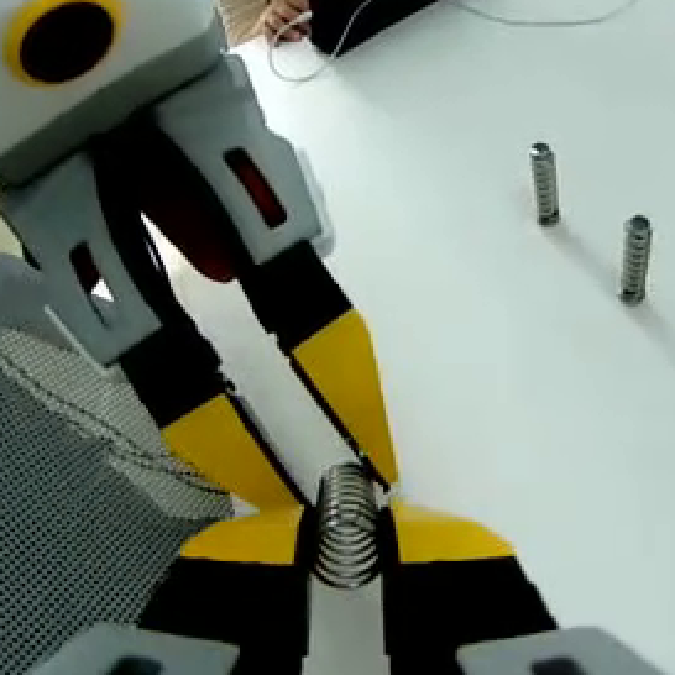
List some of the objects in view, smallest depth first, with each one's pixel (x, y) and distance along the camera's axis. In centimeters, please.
- metal cylinder: [639, 233], 22.0 cm
- metal cylinder: [542, 159], 27.7 cm

